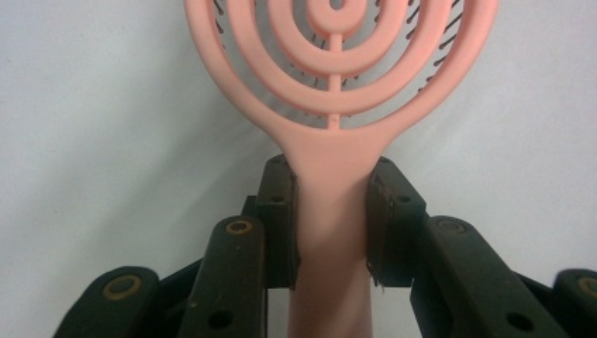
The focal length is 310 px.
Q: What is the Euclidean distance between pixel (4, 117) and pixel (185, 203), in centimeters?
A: About 9.0 cm, straight-line.
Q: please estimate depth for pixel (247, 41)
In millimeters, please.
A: The depth is 67 mm.
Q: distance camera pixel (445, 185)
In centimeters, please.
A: Roughly 13.2 cm from the viewpoint.
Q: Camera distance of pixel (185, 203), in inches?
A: Maybe 5.3 in.
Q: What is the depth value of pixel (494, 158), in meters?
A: That's 0.131 m.
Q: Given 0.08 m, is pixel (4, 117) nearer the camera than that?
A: no
